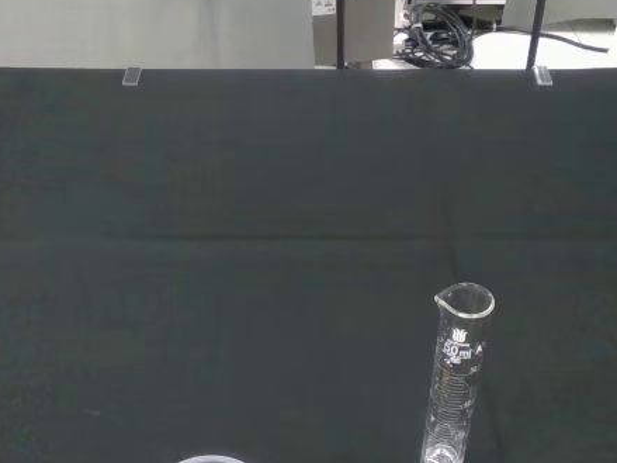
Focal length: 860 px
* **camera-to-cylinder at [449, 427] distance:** 49.0 centimetres
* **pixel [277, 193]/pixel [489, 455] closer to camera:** pixel [489, 455]
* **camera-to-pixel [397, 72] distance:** 106.0 centimetres
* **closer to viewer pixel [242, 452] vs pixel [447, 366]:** pixel [447, 366]
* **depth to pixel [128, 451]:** 60.6 centimetres
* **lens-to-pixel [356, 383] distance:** 65.6 centimetres
